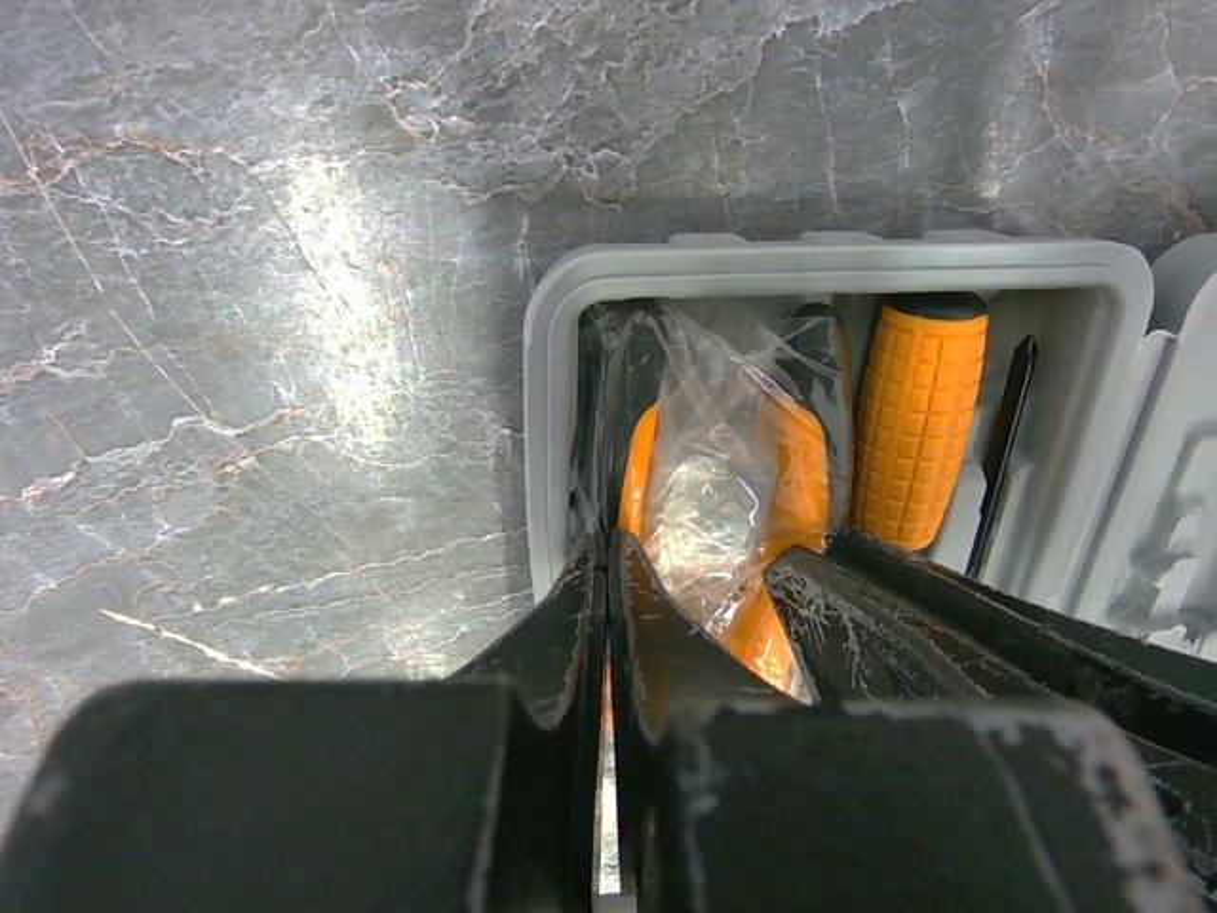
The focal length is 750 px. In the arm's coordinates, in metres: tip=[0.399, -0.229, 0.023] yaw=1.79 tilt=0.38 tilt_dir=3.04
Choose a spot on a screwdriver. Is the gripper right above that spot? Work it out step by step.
Screwdriver: pixel (927, 350)
Going straight down, the gripper lands at: (595, 487)
Offset right in the picture ≈ 0.062 m
Offset up in the picture ≈ 0.038 m
Picture right, in the arm's axes = (cos(yaw), sin(yaw)) = (cos(1.79), sin(1.79)) = (-0.217, 0.976)
Picture up, in the arm's axes = (-sin(yaw), cos(yaw)) = (-0.976, -0.217)
Move = offset right · picture right + offset up · picture up = 0.062 · (-0.217, 0.976) + 0.038 · (-0.976, -0.217) = (-0.051, 0.052) m
Goal = tip + move = (0.399, -0.229) + (-0.051, 0.052) = (0.348, -0.177) m
Distance to move = √((-0.051)² + 0.052²) = 0.073 m
Lined up (within 0.02 m)? 0.073 ≥ 0.02, so no
